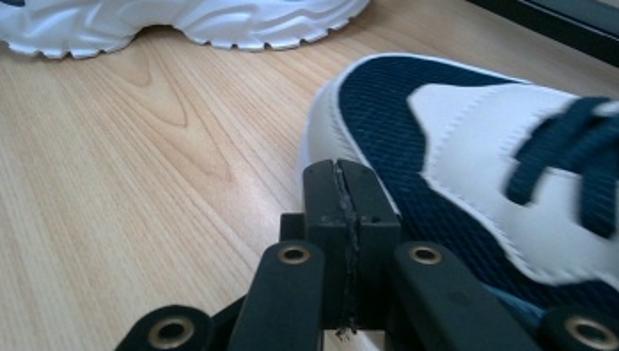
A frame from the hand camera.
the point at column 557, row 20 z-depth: 20.1 centimetres
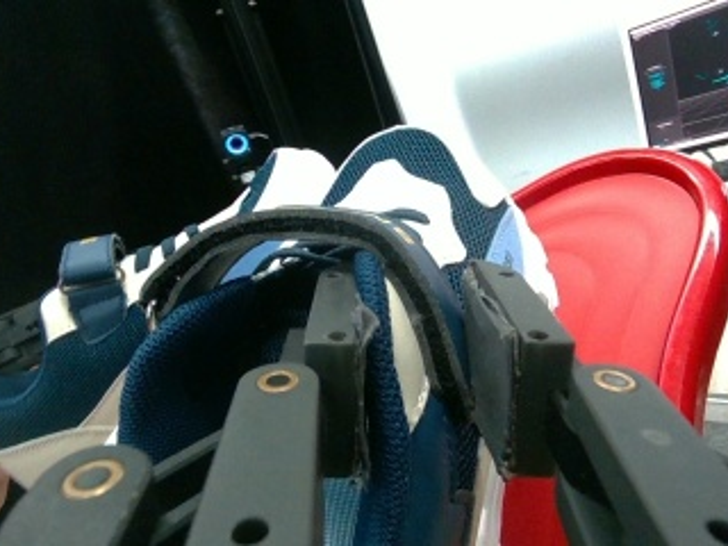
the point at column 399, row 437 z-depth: 8.7 centimetres
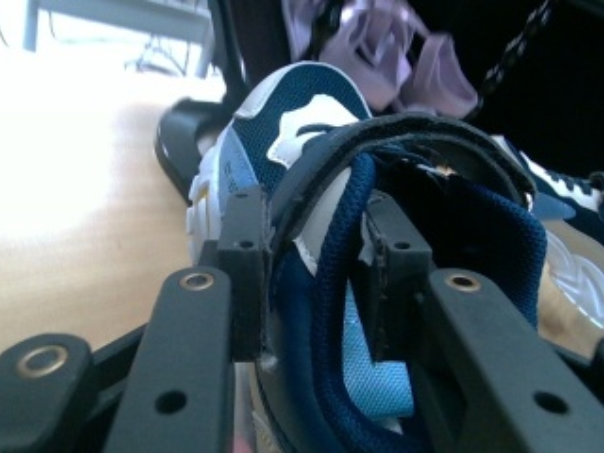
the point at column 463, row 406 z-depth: 6.8 centimetres
